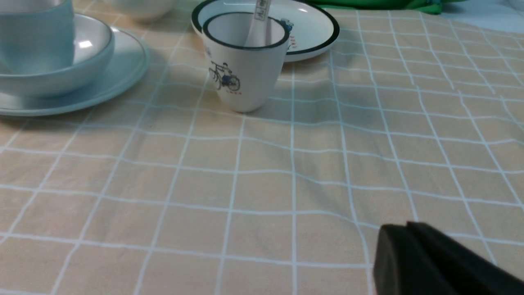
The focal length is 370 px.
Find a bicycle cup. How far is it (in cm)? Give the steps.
Pixel: (244, 66)
Edge pixels: (208, 62), (283, 62)
Apparent span = 283 - 208 = 75 px
Physical span: about 6.7 cm
Depth = focal length * physical span / apparent span = 370 * 6.7 / 75 = 33.1 cm
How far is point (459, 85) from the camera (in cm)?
44.5
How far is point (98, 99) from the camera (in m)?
0.331
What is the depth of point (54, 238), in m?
0.247
